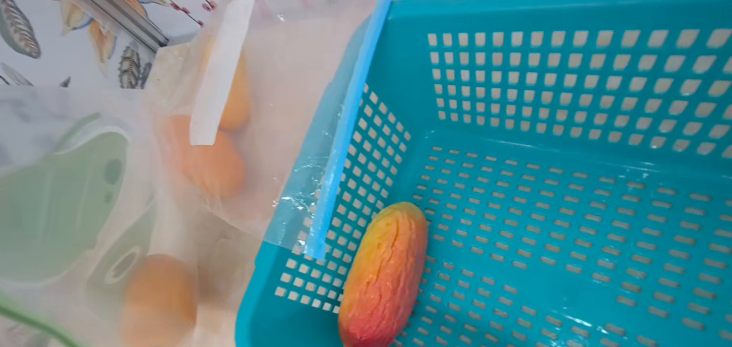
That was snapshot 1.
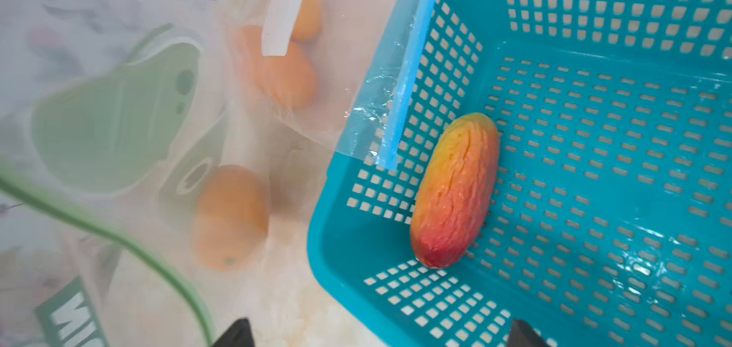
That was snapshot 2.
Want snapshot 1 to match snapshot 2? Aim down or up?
Down.
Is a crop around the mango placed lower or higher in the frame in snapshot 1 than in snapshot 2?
Lower.
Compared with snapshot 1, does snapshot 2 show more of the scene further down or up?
Down.
